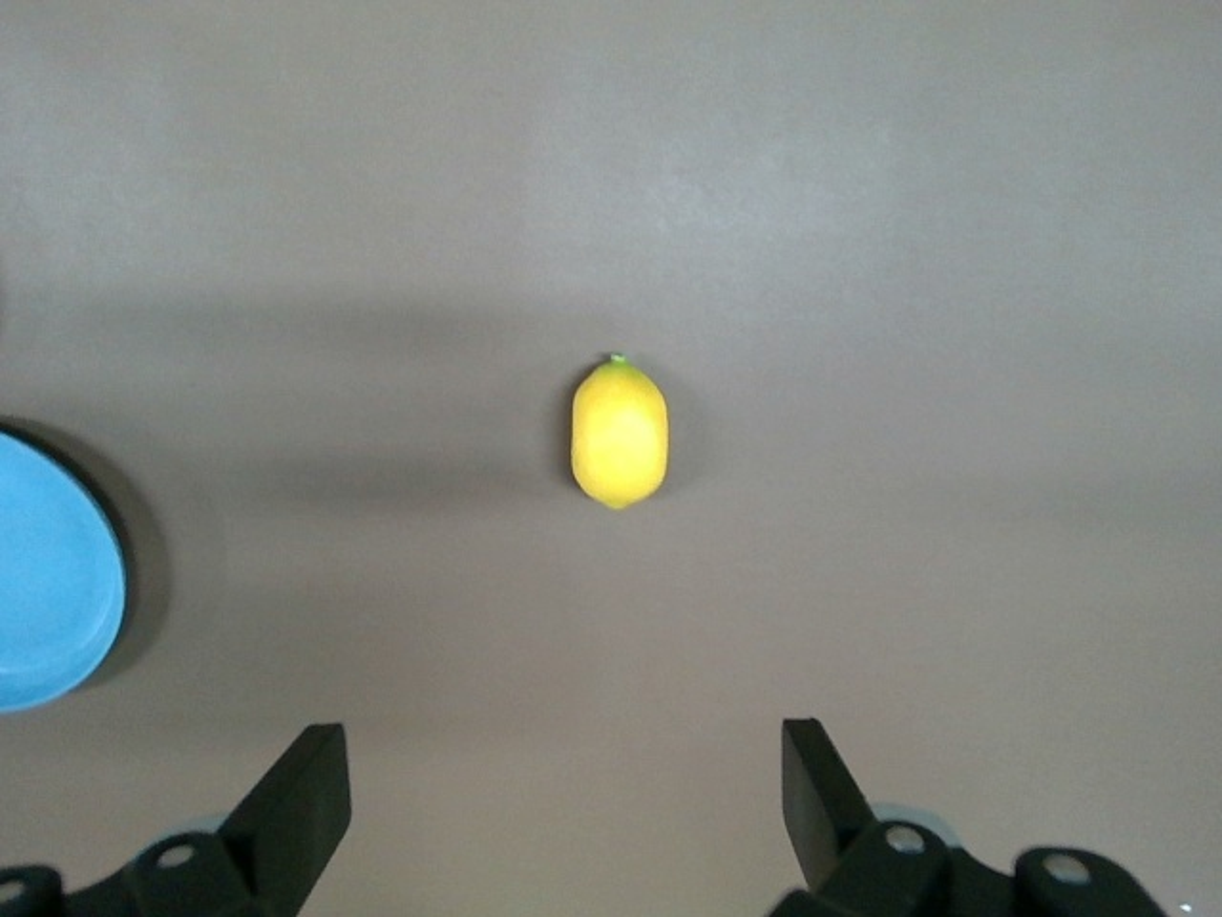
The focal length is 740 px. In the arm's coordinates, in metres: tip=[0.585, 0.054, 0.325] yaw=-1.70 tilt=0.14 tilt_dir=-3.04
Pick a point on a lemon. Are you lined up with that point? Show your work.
Lemon: pixel (621, 436)
Spot straight below the gripper: (577, 445)
Offset right in the picture ≈ 0.025 m
Offset up in the picture ≈ 0.007 m
Picture right, in the arm's axes = (cos(yaw), sin(yaw)) = (cos(-1.70), sin(-1.70)) = (-0.129, -0.992)
Picture up, in the arm's axes = (-sin(yaw), cos(yaw)) = (0.992, -0.129)
Move = offset right × picture right + offset up × picture up = 0.025 × (-0.129, -0.992) + 0.007 × (0.992, -0.129) = (0.004, -0.026) m
New position = tip + move = (0.585, 0.054) + (0.004, -0.026) = (0.589, 0.028) m
Length of the move = √(0.004² + (-0.026)²) = 0.026 m
Lined up (within 0.02 m)? 0.026 ≥ 0.02, so no
